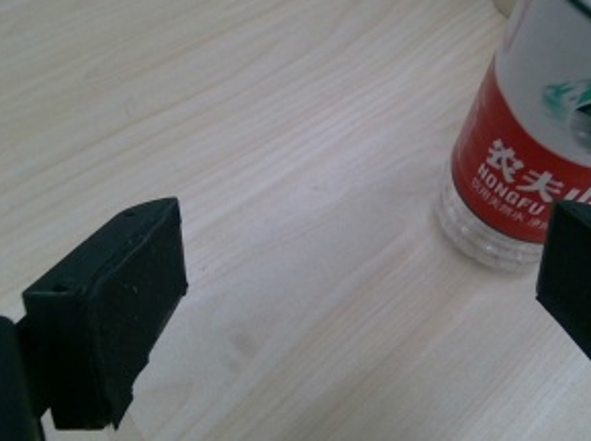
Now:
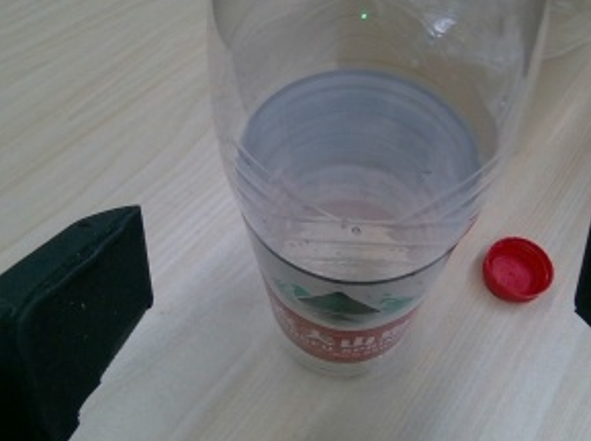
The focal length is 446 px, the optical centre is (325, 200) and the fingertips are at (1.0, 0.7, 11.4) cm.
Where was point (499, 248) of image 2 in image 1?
out of view
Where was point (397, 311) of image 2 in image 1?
out of view
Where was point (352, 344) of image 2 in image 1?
[577, 199]
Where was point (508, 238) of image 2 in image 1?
out of view
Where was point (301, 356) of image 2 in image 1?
[468, 239]
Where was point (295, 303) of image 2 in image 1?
[561, 121]
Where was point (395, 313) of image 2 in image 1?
out of view
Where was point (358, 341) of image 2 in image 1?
[586, 196]
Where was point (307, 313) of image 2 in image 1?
[567, 137]
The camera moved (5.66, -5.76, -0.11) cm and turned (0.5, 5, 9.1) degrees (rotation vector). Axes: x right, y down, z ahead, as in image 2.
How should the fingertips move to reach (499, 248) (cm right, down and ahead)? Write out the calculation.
Same point in image 1: out of view, so can't triangulate
Depth by eye ≈ 23.2 cm
Right of the camera = (x − centre x) × depth / focal length = (499 − 325) × 23.2 / 446 = 9.1 cm
Down from the camera = (y − centre y) × depth / focal length = (248 − 200) × 23.2 / 446 = 2.5 cm
From the fingertips = (right, down, depth) − fingertips = (9.1, 2.5, 23.2) − (1.0, 0.7, 11.4) = (8.1, 1.8, 11.8) cm
Is that point where the fingertips would close? no
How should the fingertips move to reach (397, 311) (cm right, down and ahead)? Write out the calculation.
Same point in image 1: out of view, so can't triangulate
Depth by eye ≈ 12.3 cm
Right of the camera = (x − centre x) × depth / focal length = (397 − 325) × 12.3 / 446 = 2.0 cm
Down from the camera = (y − centre y) × depth / focal length = (311 − 200) × 12.3 / 446 = 3.1 cm
From the fingertips = (right, down, depth) − fingertips = (2.0, 3.1, 12.3) − (1.0, 0.7, 11.4) = (1.0, 2.4, 0.9) cm
Is that point where the fingertips would close? no
